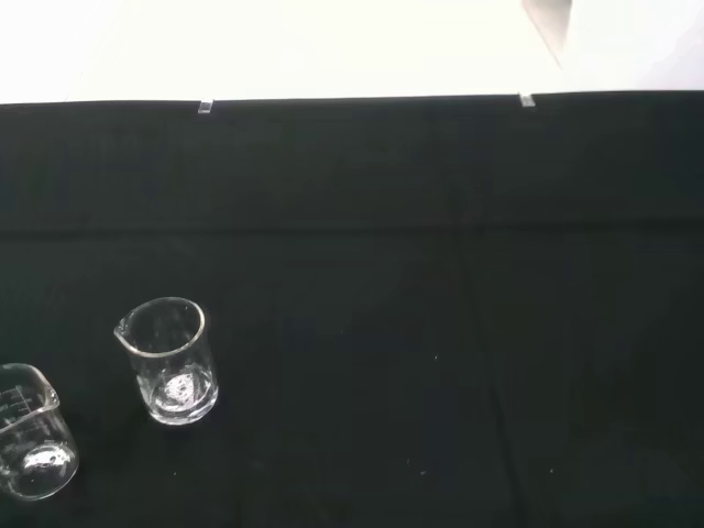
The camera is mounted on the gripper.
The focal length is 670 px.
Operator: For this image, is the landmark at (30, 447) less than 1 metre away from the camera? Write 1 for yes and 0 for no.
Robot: 1
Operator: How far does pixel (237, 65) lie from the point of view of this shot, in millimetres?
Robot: 1186 millimetres
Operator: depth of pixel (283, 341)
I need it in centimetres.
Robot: 67.0 centimetres
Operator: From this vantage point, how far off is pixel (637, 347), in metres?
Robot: 0.668 metres
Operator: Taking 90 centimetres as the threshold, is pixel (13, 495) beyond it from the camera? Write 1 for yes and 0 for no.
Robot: 0
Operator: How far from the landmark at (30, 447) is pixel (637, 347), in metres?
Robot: 0.548 metres
